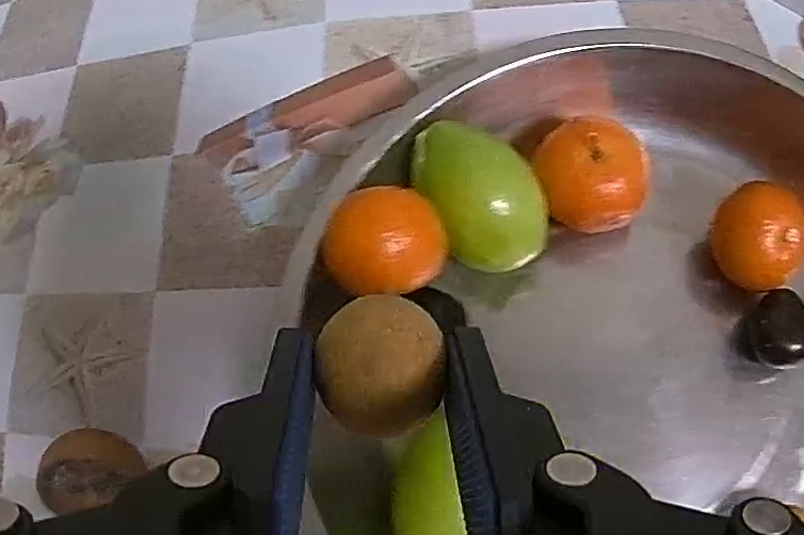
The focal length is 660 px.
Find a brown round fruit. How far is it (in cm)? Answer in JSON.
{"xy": [382, 365], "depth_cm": 11.2}
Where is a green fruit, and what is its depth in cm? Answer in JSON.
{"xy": [428, 498], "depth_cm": 16.8}
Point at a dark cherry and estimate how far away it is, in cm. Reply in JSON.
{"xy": [777, 327], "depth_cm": 18.1}
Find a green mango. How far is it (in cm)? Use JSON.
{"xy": [481, 194], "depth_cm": 20.4}
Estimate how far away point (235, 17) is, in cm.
30.7
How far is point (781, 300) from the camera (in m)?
0.185
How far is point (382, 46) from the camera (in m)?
0.284
